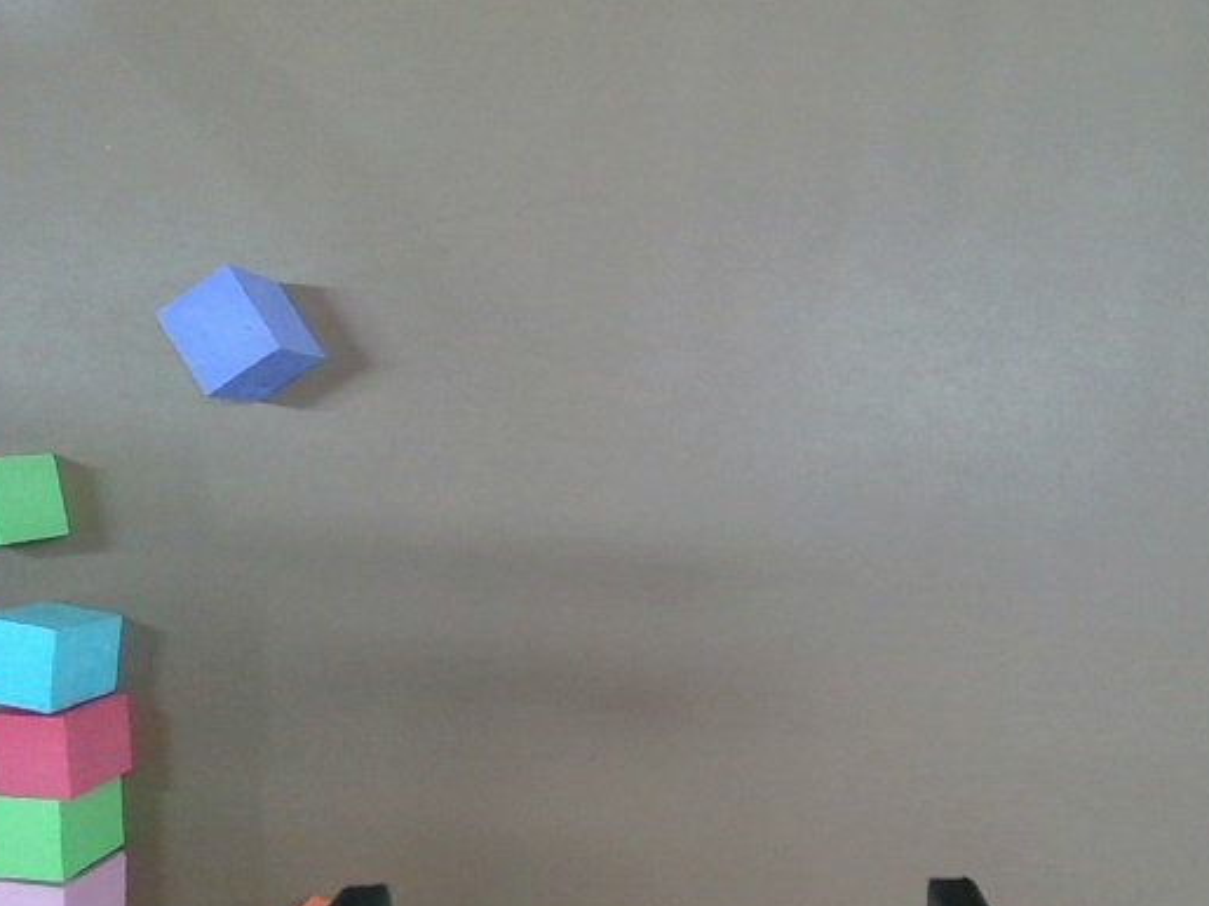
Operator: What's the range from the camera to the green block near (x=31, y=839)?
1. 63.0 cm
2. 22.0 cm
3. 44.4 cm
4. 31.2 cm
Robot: 1
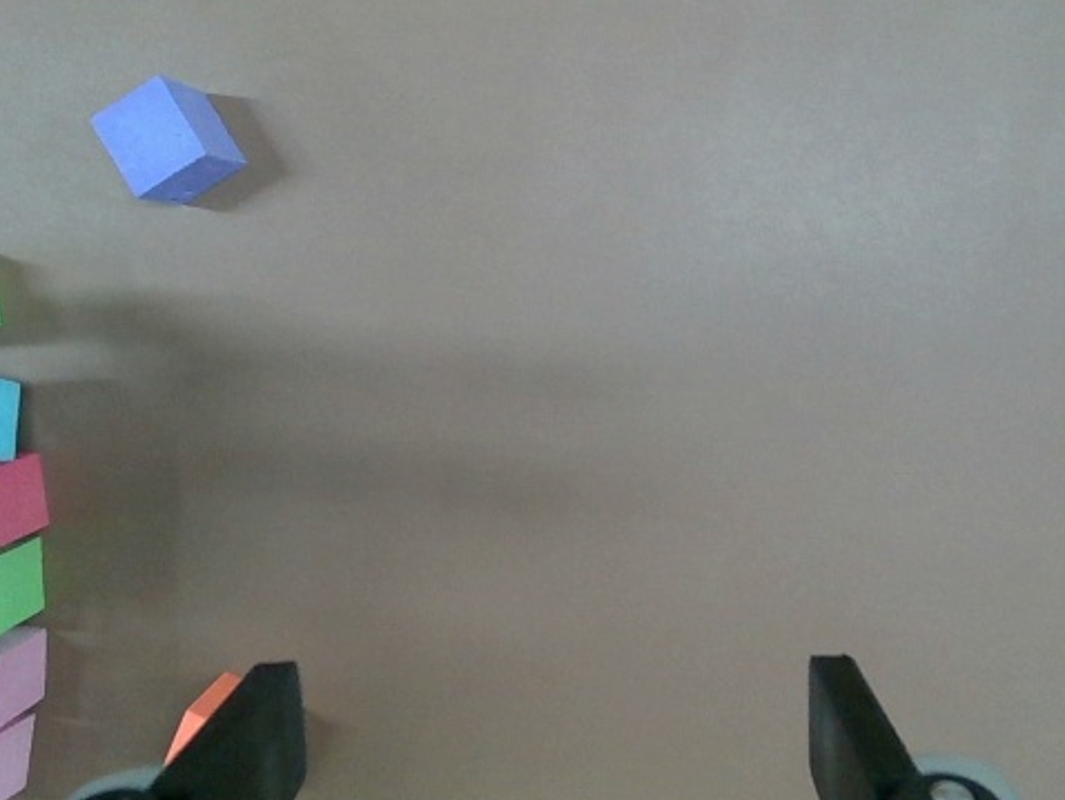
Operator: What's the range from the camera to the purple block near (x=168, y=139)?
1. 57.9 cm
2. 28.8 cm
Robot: 1
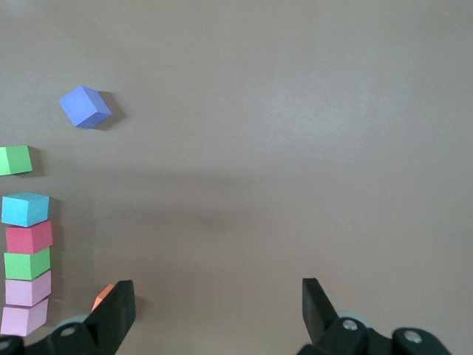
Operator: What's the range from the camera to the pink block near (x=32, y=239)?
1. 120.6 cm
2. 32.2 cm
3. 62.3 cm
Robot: 3
